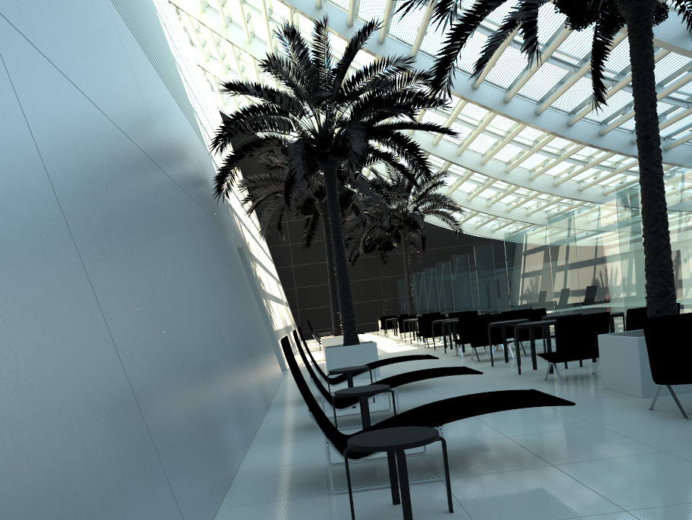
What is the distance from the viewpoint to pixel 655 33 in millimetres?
13650

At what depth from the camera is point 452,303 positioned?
2408 centimetres

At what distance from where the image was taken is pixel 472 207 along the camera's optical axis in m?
31.8

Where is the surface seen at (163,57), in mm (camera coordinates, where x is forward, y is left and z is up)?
(14332, 3704, 4009)

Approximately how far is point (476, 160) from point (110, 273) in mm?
22791

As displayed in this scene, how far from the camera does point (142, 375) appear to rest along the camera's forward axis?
3.97 meters

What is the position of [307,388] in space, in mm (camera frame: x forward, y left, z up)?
(5324, 316, -1040)

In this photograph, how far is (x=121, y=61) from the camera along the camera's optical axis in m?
8.22

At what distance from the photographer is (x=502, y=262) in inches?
698

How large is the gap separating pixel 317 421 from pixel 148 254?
209cm

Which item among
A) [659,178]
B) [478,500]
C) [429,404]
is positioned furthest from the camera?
[659,178]

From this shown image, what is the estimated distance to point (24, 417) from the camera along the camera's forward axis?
2.31 metres

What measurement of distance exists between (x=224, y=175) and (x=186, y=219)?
14.1 feet

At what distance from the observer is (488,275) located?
18476 millimetres

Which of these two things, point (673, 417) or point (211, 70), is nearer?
point (673, 417)

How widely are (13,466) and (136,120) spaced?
609cm

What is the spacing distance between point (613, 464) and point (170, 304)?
370cm

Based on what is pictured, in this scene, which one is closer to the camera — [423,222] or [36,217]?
[36,217]

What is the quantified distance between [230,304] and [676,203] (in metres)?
6.39

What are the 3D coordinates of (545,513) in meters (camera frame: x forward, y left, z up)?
(3.62, -1.15, -1.44)

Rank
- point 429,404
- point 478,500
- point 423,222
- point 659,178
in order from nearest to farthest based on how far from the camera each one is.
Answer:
point 478,500, point 429,404, point 659,178, point 423,222

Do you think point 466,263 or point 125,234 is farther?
point 466,263

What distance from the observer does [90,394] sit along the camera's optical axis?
3.02m
